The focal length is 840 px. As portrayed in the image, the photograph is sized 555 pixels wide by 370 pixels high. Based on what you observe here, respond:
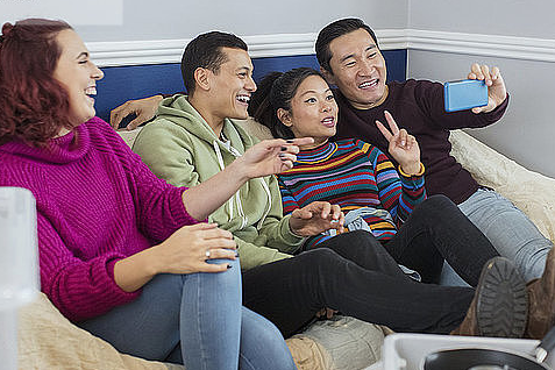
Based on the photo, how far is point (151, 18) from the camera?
2.39 metres

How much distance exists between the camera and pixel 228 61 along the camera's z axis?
6.87 feet

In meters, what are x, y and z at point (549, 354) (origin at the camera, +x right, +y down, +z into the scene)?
(0.35, 0.22, 1.09)

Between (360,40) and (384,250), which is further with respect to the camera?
(360,40)

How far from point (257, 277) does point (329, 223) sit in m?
0.24

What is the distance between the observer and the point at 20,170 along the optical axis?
1537 mm

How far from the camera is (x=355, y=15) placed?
9.34 ft

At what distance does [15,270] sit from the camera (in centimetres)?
94

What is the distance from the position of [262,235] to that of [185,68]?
0.47 meters

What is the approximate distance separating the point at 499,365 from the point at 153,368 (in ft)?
2.27

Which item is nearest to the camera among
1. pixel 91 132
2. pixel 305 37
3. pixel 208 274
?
pixel 208 274

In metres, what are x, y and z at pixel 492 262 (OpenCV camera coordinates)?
(0.35, 0.13, 1.38)

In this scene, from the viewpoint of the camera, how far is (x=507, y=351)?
104 centimetres

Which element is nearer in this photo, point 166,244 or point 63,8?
point 166,244

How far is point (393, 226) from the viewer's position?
214 centimetres

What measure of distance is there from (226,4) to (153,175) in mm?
908

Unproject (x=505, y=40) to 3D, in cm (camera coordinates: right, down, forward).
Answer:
(73, -47, 268)

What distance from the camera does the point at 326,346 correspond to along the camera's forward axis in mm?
1744

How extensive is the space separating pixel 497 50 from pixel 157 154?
4.36ft

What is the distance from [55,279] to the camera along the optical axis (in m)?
1.48

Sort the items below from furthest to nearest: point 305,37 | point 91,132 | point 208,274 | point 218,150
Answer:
point 305,37
point 218,150
point 91,132
point 208,274

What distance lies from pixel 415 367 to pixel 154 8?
5.18 ft

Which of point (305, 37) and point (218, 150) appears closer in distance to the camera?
point (218, 150)
